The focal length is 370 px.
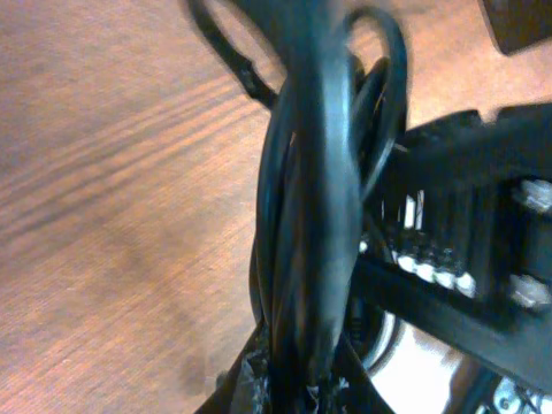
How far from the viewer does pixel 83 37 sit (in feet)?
0.853

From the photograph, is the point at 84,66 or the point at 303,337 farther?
the point at 84,66

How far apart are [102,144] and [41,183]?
0.043 metres

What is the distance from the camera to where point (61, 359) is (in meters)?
0.228

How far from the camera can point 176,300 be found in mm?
256

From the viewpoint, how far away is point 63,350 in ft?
0.752

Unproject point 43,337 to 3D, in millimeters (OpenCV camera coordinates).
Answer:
(-134, 76, 226)

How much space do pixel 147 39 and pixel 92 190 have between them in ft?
0.381

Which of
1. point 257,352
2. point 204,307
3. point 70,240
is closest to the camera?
point 257,352

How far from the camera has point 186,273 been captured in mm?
262

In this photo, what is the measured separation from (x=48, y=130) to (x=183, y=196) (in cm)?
9.0

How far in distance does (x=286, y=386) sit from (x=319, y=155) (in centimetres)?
5.0

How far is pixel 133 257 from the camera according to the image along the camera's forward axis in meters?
0.251

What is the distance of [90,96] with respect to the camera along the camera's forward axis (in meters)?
0.256

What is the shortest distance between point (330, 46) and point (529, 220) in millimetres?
56

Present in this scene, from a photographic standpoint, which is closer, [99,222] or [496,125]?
[496,125]

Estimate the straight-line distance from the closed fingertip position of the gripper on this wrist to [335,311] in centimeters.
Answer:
2.3

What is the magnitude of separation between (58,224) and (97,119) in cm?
7.3

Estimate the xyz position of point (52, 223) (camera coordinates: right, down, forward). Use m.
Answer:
(-0.135, 0.010, 0.237)

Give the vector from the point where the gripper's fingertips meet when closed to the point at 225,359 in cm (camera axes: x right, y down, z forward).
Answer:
(-4.1, 7.2, 16.8)

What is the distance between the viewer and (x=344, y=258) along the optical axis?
0.077 metres

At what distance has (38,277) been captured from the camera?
0.755ft

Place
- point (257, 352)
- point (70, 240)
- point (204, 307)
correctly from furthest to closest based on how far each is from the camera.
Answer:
1. point (204, 307)
2. point (70, 240)
3. point (257, 352)

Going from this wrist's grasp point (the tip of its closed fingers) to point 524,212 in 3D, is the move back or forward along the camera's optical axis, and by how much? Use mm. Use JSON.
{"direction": "back", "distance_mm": 18}

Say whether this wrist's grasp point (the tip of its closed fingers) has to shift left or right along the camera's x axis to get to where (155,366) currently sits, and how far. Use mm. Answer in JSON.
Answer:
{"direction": "left", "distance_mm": 84}

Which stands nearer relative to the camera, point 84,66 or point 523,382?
point 523,382

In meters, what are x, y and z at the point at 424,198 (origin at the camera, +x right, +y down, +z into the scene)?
(0.037, -0.002, 0.090)
